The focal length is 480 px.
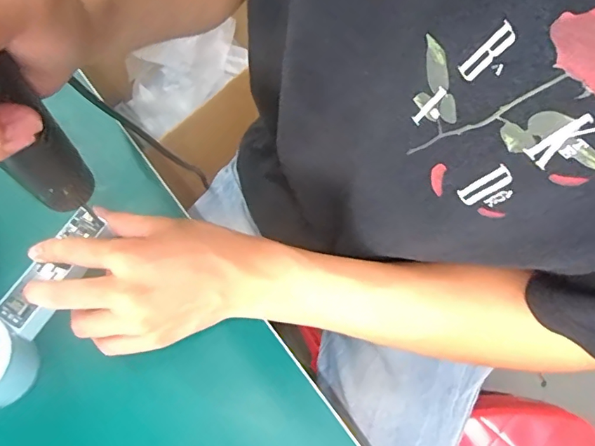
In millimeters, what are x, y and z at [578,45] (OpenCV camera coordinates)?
(98, -62, 175)

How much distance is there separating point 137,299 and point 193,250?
1.84 inches

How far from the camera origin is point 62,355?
1.100ft

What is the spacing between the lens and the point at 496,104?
20.6 cm

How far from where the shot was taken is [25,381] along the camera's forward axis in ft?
1.060

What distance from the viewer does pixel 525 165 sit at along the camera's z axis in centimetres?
21.2

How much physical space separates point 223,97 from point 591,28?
743 mm

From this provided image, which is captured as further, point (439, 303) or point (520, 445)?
point (520, 445)

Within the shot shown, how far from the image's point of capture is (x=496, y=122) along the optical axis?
0.211 meters

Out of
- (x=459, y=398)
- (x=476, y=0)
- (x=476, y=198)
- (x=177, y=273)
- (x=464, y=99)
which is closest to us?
(x=476, y=0)

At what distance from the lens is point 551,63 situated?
18.4 centimetres

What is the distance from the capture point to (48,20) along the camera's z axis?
0.163 metres

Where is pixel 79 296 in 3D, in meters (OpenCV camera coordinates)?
(-0.135, 0.046, 0.287)

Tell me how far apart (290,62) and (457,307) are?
7.61 inches

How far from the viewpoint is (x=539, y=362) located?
32.4 centimetres

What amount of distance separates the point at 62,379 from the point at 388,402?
285mm

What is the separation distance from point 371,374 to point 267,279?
0.689 feet

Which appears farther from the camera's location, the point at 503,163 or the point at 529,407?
the point at 529,407

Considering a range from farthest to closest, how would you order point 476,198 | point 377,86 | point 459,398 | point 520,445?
point 520,445 > point 459,398 > point 377,86 > point 476,198

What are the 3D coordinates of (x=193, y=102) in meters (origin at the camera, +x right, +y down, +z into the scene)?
(-0.244, -0.283, 1.103)

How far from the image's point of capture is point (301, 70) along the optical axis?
0.313 meters

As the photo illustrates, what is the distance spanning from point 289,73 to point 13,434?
30.9 centimetres

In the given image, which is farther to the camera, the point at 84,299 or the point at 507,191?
the point at 84,299
